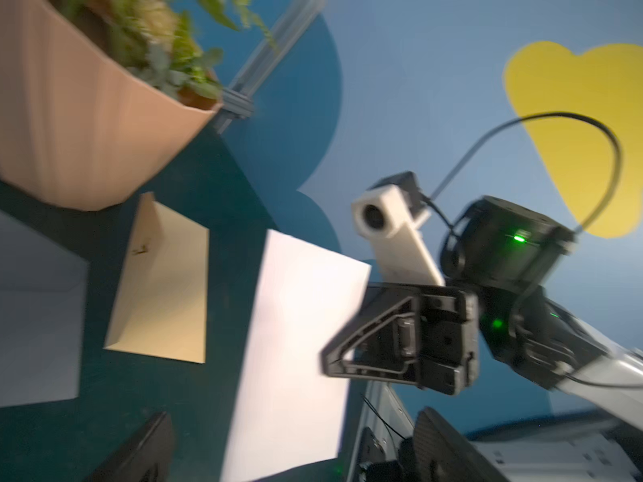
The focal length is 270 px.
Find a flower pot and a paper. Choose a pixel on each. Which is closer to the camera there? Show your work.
Flower pot: pixel (75, 133), depth ≈ 21.8 cm
Paper: pixel (160, 302), depth ≈ 30.9 cm
Compare the depths: 21.8 < 30.9
Answer: flower pot
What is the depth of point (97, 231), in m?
0.29
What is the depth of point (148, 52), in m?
0.22
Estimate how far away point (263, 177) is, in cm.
68.8
